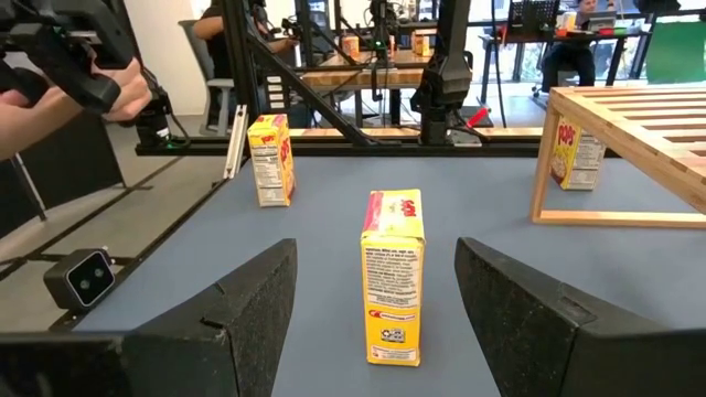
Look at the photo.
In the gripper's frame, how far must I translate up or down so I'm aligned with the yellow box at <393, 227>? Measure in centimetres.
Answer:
down: 5.1 cm
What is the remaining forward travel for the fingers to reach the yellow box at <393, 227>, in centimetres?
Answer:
about 12.4 cm
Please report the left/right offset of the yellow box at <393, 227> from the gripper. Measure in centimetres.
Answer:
right: 1.8 cm
